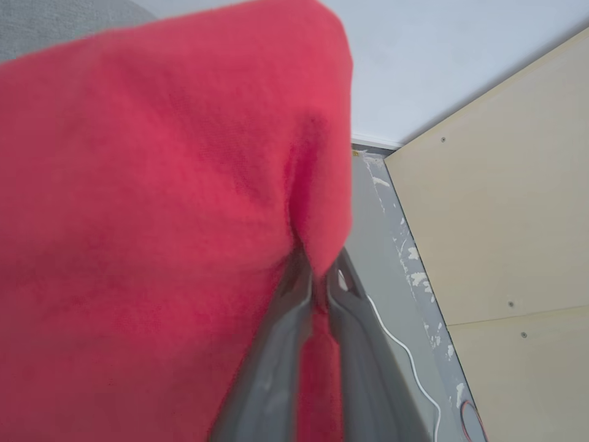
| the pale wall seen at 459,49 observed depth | 530mm. |
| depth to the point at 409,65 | 553mm. |
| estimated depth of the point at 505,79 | 612mm. |
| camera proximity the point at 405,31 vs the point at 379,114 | The point at 405,31. |
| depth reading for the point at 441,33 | 496mm. |
